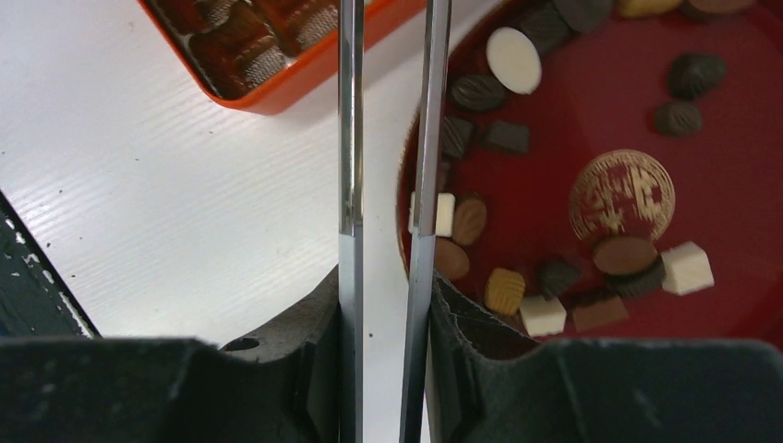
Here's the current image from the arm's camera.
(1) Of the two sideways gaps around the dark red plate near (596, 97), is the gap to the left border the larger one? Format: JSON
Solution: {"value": "yes"}
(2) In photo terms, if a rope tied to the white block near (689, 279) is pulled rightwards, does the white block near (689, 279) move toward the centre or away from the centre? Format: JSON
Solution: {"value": "away from the centre"}
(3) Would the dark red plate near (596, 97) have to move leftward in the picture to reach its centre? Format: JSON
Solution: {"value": "yes"}
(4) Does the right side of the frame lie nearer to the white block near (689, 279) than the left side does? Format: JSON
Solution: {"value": "yes"}
